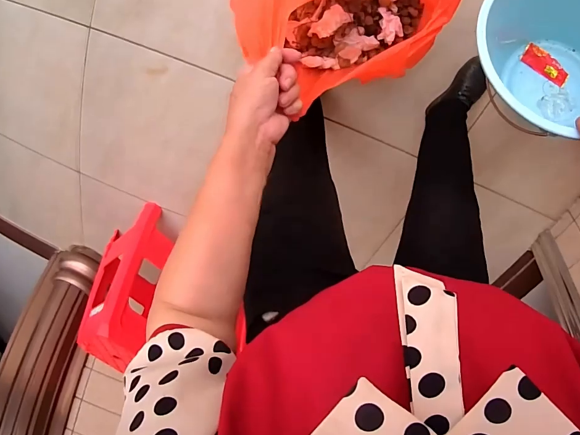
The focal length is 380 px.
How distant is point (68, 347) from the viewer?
139.7 cm

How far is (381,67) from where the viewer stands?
23.91 inches

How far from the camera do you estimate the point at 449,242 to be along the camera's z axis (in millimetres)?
671

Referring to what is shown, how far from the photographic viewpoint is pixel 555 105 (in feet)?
2.124

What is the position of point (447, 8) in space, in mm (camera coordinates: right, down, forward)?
(281, -387, 583)

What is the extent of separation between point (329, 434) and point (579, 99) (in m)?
0.831

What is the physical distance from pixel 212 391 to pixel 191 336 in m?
0.075

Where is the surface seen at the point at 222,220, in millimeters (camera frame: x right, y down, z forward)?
(-65, 3, 365)

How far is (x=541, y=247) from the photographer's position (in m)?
1.328

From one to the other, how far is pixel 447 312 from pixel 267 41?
0.353m

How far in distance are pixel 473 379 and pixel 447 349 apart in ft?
0.087

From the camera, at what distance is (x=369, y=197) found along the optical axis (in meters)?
1.167

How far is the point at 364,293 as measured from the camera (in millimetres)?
328

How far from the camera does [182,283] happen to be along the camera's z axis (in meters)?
0.355

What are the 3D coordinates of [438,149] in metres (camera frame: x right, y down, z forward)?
(0.355, -0.162, 0.855)

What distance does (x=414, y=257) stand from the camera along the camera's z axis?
0.669 m
